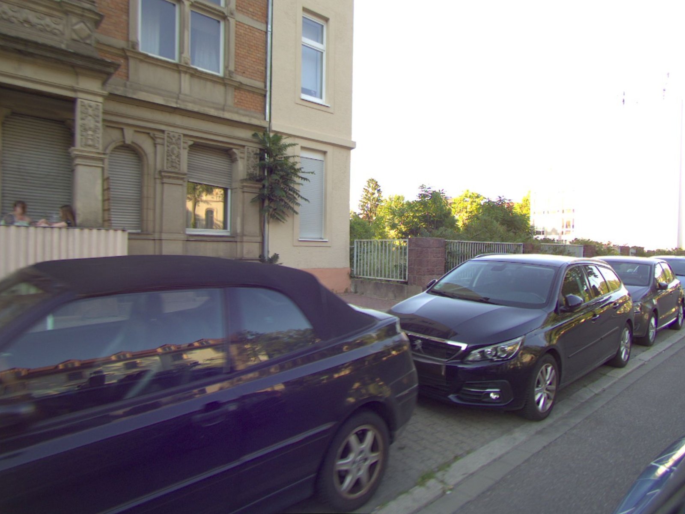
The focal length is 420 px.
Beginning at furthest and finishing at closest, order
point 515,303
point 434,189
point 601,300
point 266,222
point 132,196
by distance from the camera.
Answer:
point 434,189 > point 266,222 > point 132,196 > point 601,300 > point 515,303

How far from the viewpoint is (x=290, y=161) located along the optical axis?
1109 centimetres

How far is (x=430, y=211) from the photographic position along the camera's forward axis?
3706 centimetres

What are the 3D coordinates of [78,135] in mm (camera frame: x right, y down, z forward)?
(-4554, -2019, 7115)

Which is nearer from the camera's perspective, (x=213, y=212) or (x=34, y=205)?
(x=34, y=205)

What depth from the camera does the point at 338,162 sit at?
12388mm

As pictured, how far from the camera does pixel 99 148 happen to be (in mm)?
8413

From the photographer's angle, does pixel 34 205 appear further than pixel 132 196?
No

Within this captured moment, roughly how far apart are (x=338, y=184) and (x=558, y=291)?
855cm

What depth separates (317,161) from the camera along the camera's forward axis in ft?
39.5

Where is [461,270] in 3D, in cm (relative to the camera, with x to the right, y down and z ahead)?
(156, 16, 569)

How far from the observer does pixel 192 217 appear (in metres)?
10.4

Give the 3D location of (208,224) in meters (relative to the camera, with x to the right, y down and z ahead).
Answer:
(-3.43, -0.81, 10.72)

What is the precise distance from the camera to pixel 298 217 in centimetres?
1147

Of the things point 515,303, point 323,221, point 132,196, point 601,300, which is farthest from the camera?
point 323,221

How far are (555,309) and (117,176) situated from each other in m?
8.59

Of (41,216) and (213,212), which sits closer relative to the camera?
(41,216)

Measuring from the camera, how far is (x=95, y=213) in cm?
840

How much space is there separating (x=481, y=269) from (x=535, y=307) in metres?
1.82

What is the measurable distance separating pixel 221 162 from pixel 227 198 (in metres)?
0.89

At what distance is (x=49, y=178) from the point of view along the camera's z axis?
808 cm

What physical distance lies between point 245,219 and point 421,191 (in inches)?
1025

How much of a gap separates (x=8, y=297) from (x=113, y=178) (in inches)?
324
